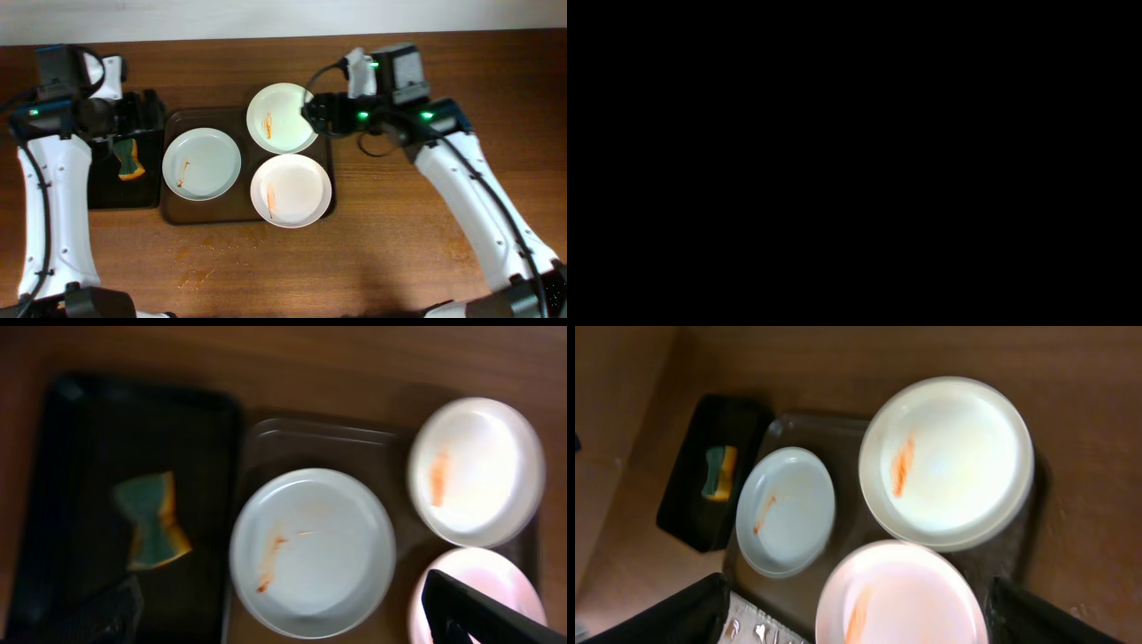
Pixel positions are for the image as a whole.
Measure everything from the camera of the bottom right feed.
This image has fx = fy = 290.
distance camera to the pinkish plate at pixel (898,595): 33 cm
the pinkish plate at pixel (898,595) L/R: right
up/down move to align with the pinkish plate at pixel (898,595) (tool frame): down by 19 cm
